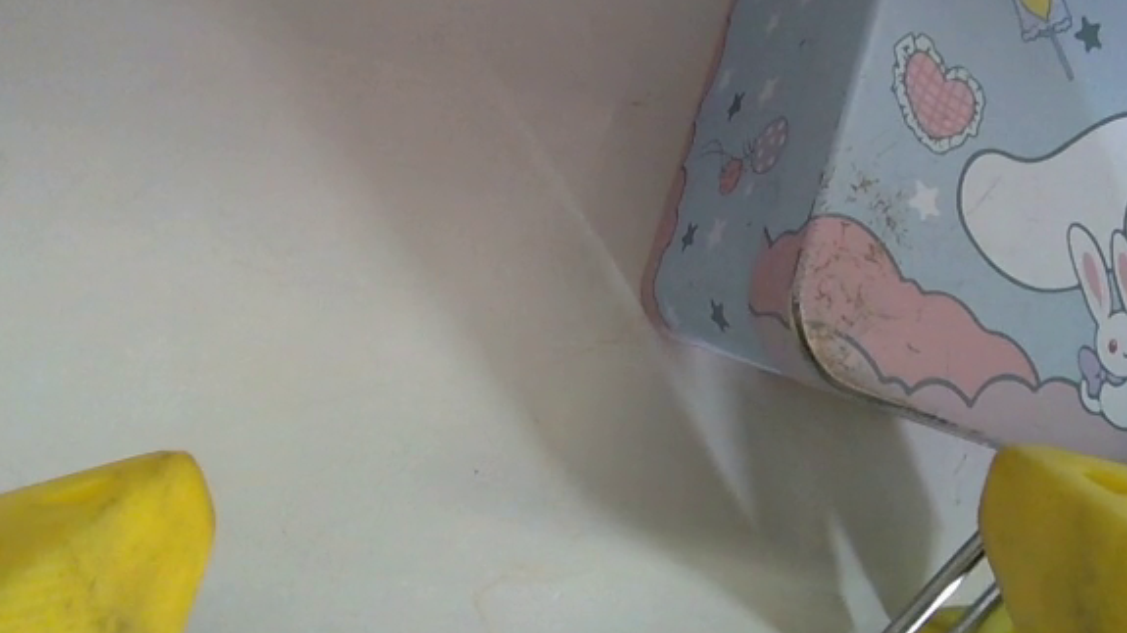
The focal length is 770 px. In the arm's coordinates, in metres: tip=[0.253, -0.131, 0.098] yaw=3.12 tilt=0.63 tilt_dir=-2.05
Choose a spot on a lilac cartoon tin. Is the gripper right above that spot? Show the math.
Lilac cartoon tin: pixel (975, 128)
Where the gripper would land: (480, 399)
Offset right in the picture ≈ 0.068 m
Offset up in the picture ≈ 0.048 m
Picture right, in the arm's axes = (cos(yaw), sin(yaw)) = (cos(3.12), sin(3.12)) = (-1.000, 0.022)
Picture up, in the arm's axes = (-sin(yaw), cos(yaw)) = (-0.022, -1.000)
Move = offset right * picture right + offset up * picture up = 0.068 * (-1.000, 0.022) + 0.048 * (-0.022, -1.000) = (-0.069, -0.047) m
Goal = tip + move = (0.253, -0.131) + (-0.069, -0.047) = (0.184, -0.178) m
Distance to move = sqrt((-0.069)^2 + (-0.047)^2) = 0.083 m
Lined up (within 0.02 m)? 0.083 >= 0.02, so no
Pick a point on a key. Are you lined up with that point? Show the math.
Key: pixel (912, 626)
Where the gripper would land: (480, 399)
Offset right in the picture ≈ 0.103 m
Offset up in the picture ≈ -0.059 m
Picture right, in the arm's axes = (cos(yaw), sin(yaw)) = (cos(3.12), sin(3.12)) = (-1.000, 0.022)
Picture up, in the arm's axes = (-sin(yaw), cos(yaw)) = (-0.022, -1.000)
Move = offset right * picture right + offset up * picture up = 0.103 * (-1.000, 0.022) + (-0.059) * (-0.022, -1.000) = (-0.102, 0.061) m
Goal = tip + move = (0.253, -0.131) + (-0.102, 0.061) = (0.151, -0.070) m
Distance to move = sqrt((-0.102)^2 + 0.061^2) = 0.119 m
Lined up (within 0.02 m)? 0.119 >= 0.02, so no
